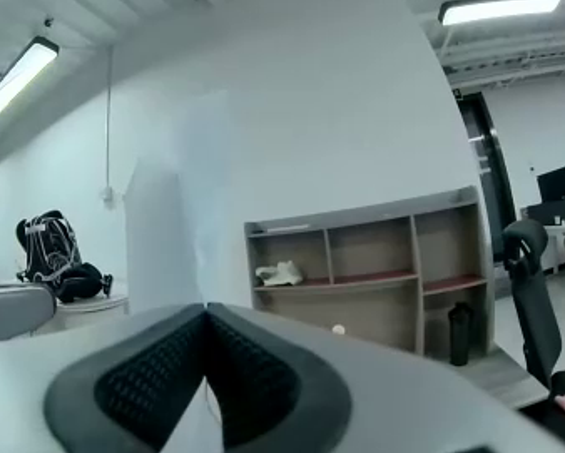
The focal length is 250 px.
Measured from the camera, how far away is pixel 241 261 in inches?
48.01

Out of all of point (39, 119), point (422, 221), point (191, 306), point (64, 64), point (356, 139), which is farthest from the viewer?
point (39, 119)

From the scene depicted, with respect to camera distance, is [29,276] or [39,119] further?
[39,119]

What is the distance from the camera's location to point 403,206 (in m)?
1.034

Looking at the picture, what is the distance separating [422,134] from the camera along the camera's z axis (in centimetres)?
101.8

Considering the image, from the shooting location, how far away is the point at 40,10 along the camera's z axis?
2.705ft

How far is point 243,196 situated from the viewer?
47.57 inches

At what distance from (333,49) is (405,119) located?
1.583 feet

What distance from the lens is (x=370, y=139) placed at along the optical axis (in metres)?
1.067

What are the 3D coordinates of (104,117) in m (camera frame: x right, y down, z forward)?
(-1.295, -0.791, 1.443)

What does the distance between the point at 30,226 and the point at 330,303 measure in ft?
5.308

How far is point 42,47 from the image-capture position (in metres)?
0.863

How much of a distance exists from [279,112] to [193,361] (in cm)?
121.2

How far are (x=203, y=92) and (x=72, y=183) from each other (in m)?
1.331

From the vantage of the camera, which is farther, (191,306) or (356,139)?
(356,139)

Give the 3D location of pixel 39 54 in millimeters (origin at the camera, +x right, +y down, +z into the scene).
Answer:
(-1522, -1095, 895)

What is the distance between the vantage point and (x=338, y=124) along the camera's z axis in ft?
3.592

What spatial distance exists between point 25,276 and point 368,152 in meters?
1.968

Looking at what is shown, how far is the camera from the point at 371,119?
3.486 ft

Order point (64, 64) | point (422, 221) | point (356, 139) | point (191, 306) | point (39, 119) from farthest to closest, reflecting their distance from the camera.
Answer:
point (39, 119) > point (64, 64) > point (356, 139) > point (422, 221) > point (191, 306)

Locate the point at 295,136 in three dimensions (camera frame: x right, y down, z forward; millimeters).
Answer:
(69, -413, 1141)

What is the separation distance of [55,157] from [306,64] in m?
2.215
